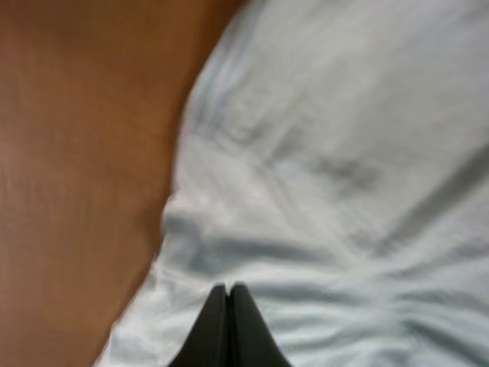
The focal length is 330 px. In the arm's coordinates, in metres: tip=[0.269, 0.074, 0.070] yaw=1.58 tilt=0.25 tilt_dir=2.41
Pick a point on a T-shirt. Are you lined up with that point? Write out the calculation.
T-shirt: pixel (366, 153)
Where the gripper would land: (204, 209)
Offset right in the image ≈ 0.086 m
Offset up in the image ≈ 0.027 m
Image right, in the arm's axes = (cos(yaw), sin(yaw)) = (cos(1.58), sin(1.58)) = (-0.009, 1.000)
Image up, in the arm's axes = (-sin(yaw), cos(yaw)) = (-1.000, -0.009)
Move = offset right * image right + offset up * image up = 0.086 * (-0.009, 1.000) + 0.027 * (-1.000, -0.009) = (-0.028, 0.086) m
Goal = tip + move = (0.269, 0.074) + (-0.028, 0.086) = (0.241, 0.160) m
Distance to move = sqrt((-0.028)^2 + 0.086^2) = 0.090 m
Lined up (within 0.02 m)? 0.090 >= 0.02, so no
